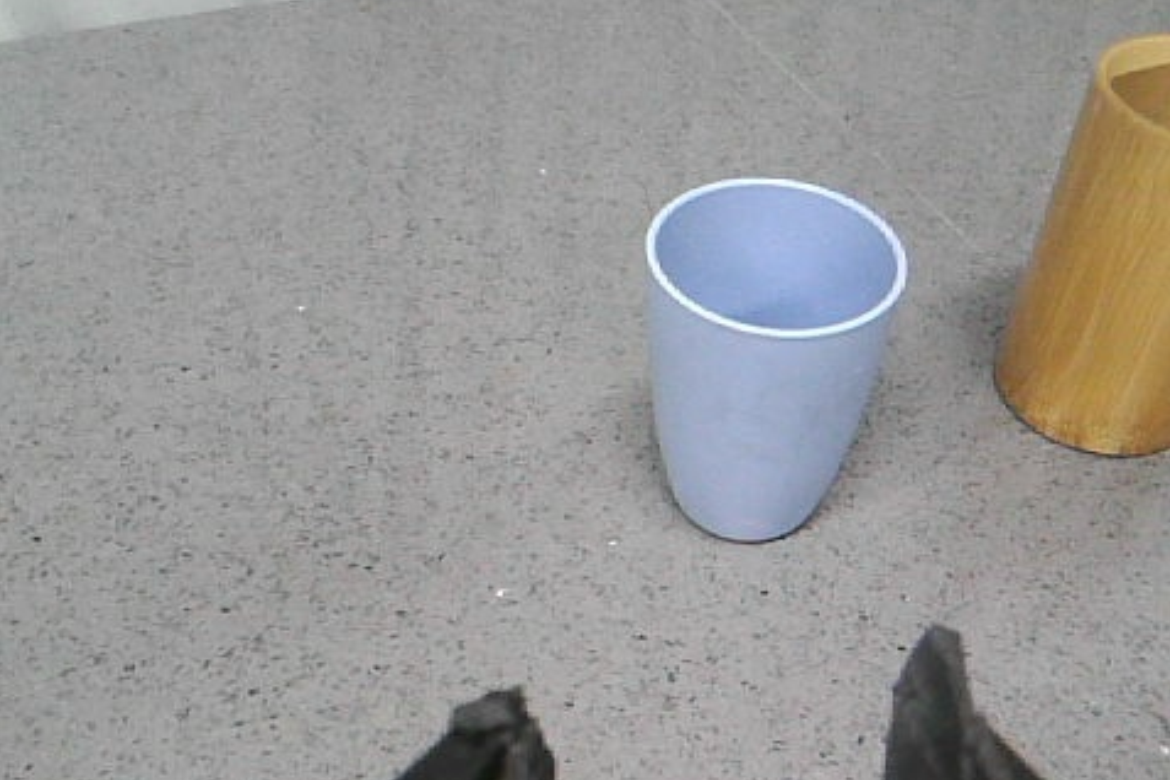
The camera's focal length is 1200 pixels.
Width of the blue cup at (776, 278) greater than 0.039 m? Return JSON. -> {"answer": true}
How long is the blue cup at (776, 278) at its longest point in m? Return JSON. -> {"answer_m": 0.118}
